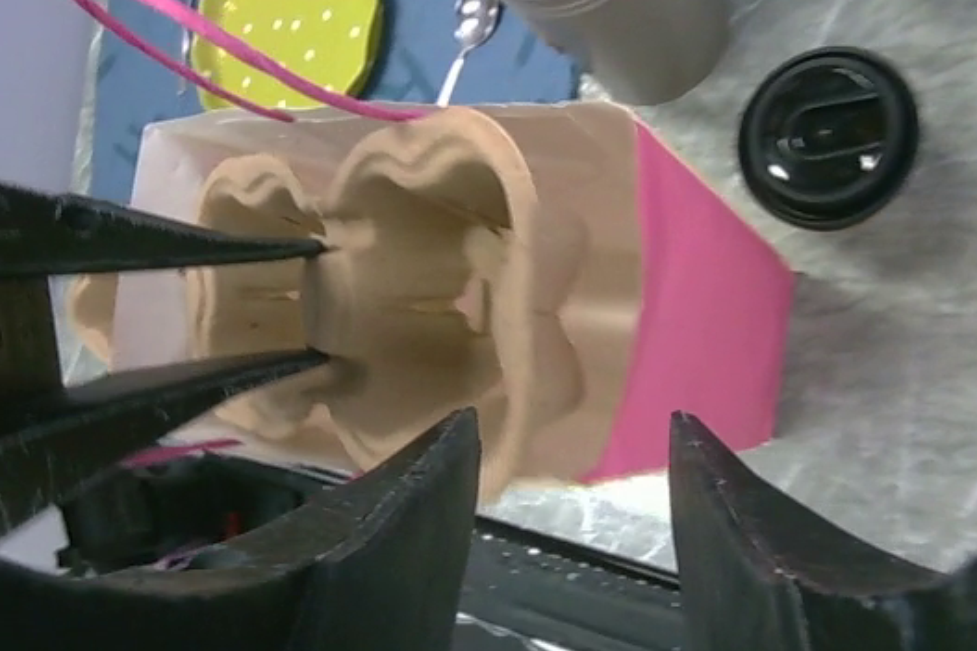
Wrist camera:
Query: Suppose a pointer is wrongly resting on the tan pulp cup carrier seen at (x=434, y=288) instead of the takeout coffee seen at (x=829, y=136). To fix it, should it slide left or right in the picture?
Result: right
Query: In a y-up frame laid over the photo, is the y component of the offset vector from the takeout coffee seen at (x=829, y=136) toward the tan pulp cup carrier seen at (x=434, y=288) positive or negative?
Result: negative
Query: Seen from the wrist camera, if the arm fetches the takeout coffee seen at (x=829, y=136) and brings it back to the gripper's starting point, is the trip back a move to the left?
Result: yes
